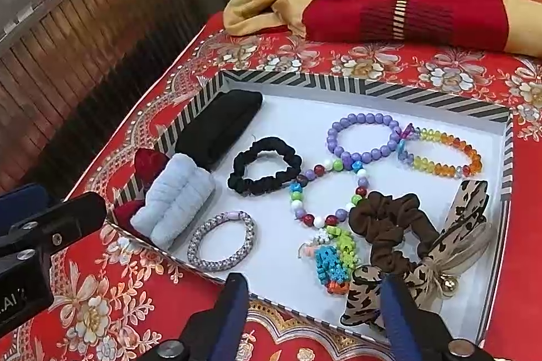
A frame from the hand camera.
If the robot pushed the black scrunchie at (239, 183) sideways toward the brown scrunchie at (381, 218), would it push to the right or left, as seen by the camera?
Right

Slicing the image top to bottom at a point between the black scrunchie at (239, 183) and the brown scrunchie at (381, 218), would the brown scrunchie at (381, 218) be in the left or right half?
Right

